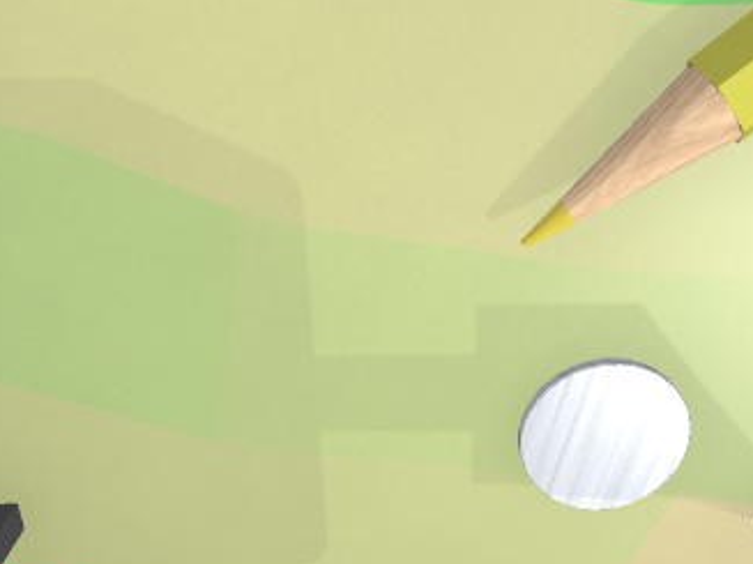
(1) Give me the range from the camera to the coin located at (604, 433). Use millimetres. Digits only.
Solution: 107
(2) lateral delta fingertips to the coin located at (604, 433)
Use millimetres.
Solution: right by 28
